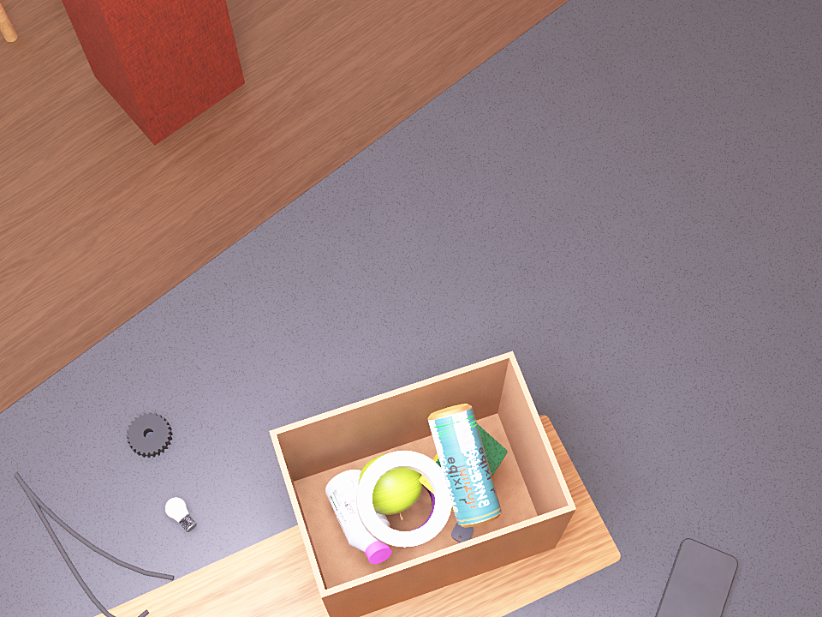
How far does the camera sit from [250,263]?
67.69 inches

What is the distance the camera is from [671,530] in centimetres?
157.3

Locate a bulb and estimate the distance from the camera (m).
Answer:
(180, 513), 1.559 m

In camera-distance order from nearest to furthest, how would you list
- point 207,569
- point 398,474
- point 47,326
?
1. point 398,474
2. point 207,569
3. point 47,326

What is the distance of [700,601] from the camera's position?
1.530m

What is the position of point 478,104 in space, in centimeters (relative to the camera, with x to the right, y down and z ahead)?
(10.1, -30.5, 181.8)

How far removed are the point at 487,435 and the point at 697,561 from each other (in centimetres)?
32.0

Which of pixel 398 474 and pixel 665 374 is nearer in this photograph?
pixel 398 474

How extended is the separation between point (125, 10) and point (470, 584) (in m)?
1.278

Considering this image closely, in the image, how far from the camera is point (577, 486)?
159.5 cm

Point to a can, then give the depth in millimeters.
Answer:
[465, 465], 1372 millimeters

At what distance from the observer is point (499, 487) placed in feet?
5.223

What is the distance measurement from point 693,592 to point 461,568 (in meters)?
0.309

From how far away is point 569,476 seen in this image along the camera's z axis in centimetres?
160.1

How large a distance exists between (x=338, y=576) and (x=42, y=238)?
4.283 ft

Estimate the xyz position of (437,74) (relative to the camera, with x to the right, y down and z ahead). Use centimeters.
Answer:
(5.8, -52.2, 270.1)

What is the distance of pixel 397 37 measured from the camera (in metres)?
2.739

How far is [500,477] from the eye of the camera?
1597 millimetres

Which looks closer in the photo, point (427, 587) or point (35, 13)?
point (427, 587)
